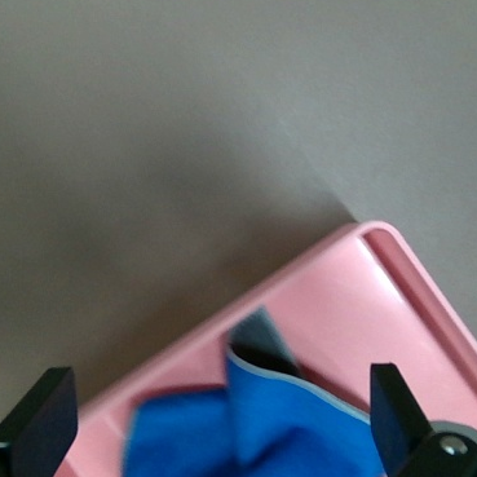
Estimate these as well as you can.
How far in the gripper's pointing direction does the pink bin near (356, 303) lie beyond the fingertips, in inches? 8.5 in
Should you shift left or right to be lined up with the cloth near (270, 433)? right
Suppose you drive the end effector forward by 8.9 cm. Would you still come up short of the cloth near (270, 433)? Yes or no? yes
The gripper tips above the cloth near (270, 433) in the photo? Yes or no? yes
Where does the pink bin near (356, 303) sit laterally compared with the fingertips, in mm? 89 mm right
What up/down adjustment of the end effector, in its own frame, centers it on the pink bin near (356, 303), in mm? 53 mm down
